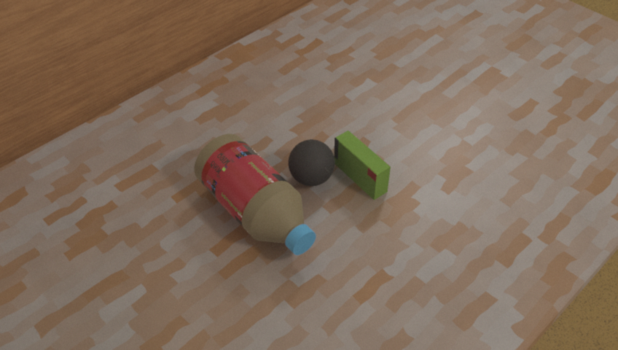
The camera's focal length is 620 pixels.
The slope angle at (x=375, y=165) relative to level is 0°.
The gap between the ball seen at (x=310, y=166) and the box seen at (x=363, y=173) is 0.9 centimetres.
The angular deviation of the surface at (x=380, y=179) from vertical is 0°.
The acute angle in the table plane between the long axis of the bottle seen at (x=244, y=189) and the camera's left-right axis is 51°.
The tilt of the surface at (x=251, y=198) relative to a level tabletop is 33°.
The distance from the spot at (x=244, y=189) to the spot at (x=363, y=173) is 14.3 centimetres.
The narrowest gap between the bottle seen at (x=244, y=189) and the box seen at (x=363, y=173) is 8.1 centimetres.
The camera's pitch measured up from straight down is 42°.
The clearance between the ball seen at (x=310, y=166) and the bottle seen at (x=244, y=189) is 2.0 centimetres.
